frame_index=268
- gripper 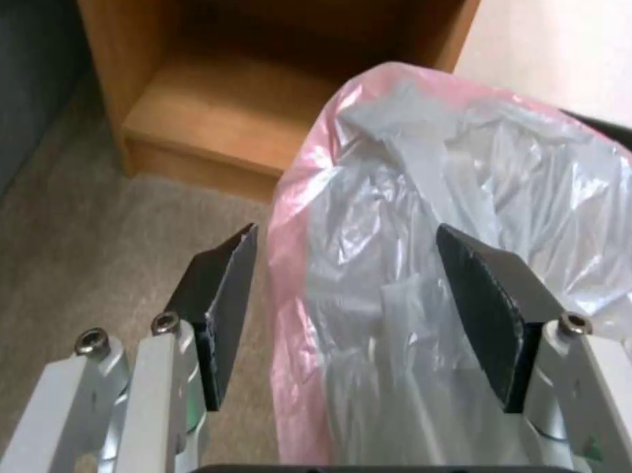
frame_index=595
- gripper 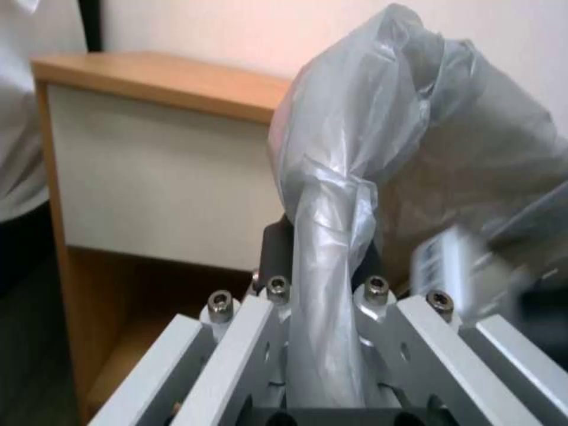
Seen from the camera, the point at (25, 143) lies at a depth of 0.352m.
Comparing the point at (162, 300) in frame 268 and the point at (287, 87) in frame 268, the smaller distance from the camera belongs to the point at (162, 300) in frame 268.
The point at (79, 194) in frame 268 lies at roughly 0.447m from the camera.
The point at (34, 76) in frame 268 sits 0.439m from the camera.
